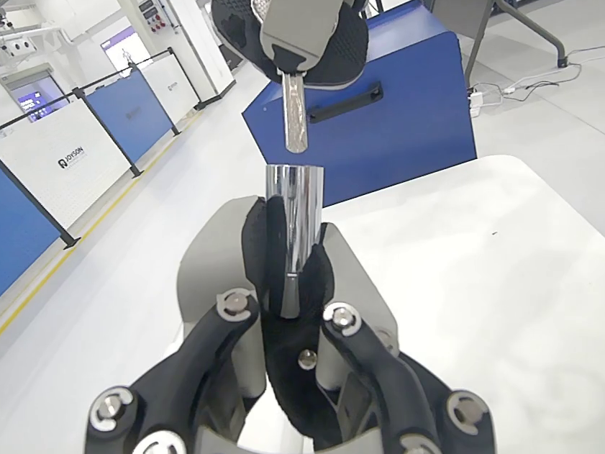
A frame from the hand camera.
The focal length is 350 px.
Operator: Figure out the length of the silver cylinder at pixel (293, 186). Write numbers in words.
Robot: two inches
